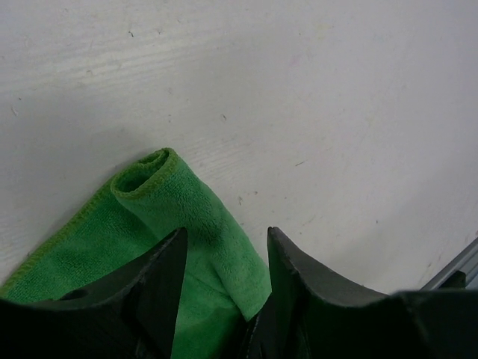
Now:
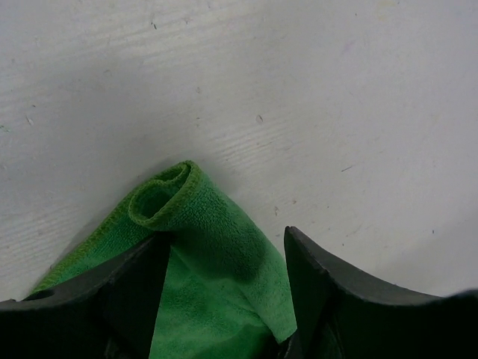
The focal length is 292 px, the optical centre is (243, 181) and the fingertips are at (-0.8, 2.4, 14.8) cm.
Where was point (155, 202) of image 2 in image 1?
[134, 184]
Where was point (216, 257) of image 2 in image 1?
[194, 228]
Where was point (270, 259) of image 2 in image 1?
[238, 235]
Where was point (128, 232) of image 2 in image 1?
[106, 216]
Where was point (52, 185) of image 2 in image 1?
[34, 173]
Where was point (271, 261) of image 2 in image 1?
[238, 237]
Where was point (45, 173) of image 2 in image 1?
[27, 162]
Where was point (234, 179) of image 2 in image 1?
[202, 172]
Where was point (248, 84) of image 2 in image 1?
[212, 87]
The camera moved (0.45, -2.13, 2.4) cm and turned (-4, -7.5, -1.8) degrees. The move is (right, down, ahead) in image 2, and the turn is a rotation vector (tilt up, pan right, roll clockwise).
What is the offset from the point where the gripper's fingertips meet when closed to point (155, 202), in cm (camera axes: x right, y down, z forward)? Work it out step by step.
Same point in image 1: (134, 184)
Lens distortion: small
Without the rotation = (134, 184) rotated by (4, 7.5, 1.8) degrees = (176, 161)
Disparity in y = 161 − 202 = -41 px
Pixels from centre = 161 − 181 = -20 px
Depth = (focal length × move down − pixels from centre × move ahead) ÷ disparity = (292 × (-2.13) − (-20) × 2.4) ÷ (-41) = (-621.96 − (-48)) ÷ (-41) = -573.96 ÷ (-41) = 14.0 cm
Right of the camera = (x − centre x) × depth ÷ focal length = (155 − 243) × 14.0 ÷ 292 = -4.2 cm
Down from the camera = (y − centre y) × depth ÷ focal length = (202 − 181) × 14.0 ÷ 292 = 1.0 cm
Offset = (right, down, depth) − fingertips = (-4.2, 1.0, 14.0) − (-0.8, 2.4, 14.8) = (-3.4, -1.4, -0.8) cm
If I closed now, would that point be between the fingertips? maybe
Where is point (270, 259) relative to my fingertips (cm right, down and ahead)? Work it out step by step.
Same point in image 1: (238, 235)
Lens distortion: small
Without the rotation = (238, 235) rotated by (4, 7.5, 1.8) degrees = (275, 215)
Disparity in y = 215 − 259 = -44 px
Pixels from centre = 215 − 181 = 34 px
Depth = (focal length × move down − pixels from centre × move ahead) ÷ disparity = (292 × (-2.13) − 34 × 2.4) ÷ (-44) = (-621.96 − 81.6) ÷ (-44) = -703.56 ÷ (-44) = 16.0 cm
Right of the camera = (x − centre x) × depth ÷ focal length = (270 − 243) × 16.0 ÷ 292 = 1.5 cm
Down from the camera = (y − centre y) × depth ÷ focal length = (259 − 181) × 16.0 ÷ 292 = 4.3 cm
Offset = (right, down, depth) − fingertips = (1.5, 4.3, 16.0) − (-0.8, 2.4, 14.8) = (2.3, 1.9, 1.2) cm
If I closed now, would that point be between the fingertips? no
